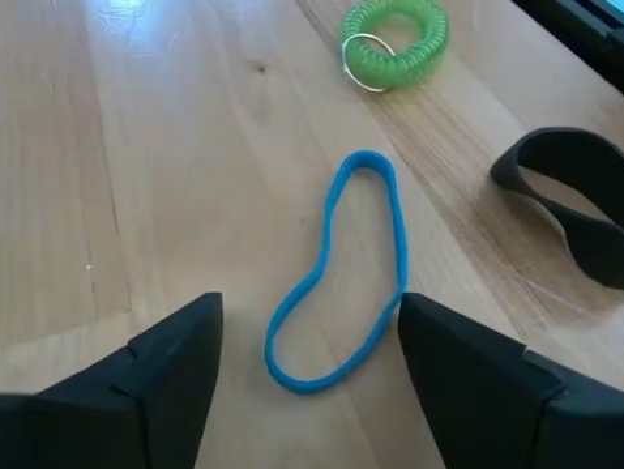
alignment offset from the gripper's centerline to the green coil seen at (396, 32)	Right: 4.2 cm, up: 7.7 cm
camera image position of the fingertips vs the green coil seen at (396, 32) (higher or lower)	Lower
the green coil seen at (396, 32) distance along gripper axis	10.0 cm
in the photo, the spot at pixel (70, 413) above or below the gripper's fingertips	Below
